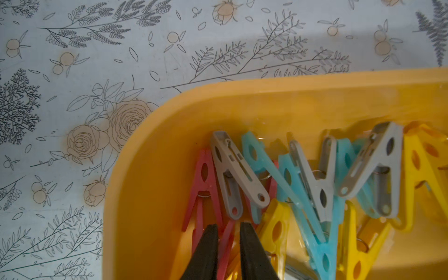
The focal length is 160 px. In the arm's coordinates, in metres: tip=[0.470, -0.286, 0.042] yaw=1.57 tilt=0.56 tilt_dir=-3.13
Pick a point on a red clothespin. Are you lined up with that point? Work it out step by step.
Red clothespin: pixel (206, 185)
Going straight down, the gripper lands at: (225, 219)
Error right in the image ≈ -0.014 m
Error up in the image ≈ 0.021 m
Image right, in the arm's axes = (cos(yaw), sin(yaw)) = (cos(1.57), sin(1.57)) = (0.001, 1.000)
Image up, in the arm's axes = (-sin(yaw), cos(yaw)) = (-1.000, 0.001)
Move = error right · image right + error up · image up = -0.014 · (0.001, 1.000) + 0.021 · (-1.000, 0.001) = (-0.021, -0.014) m
Target = tip + move = (0.470, -0.286) + (-0.021, -0.014) = (0.449, -0.300) m
Length of the move = √((-0.021)² + (-0.014)²) = 0.025 m
Lined up (within 0.02 m)? 0.025 ≥ 0.02, so no
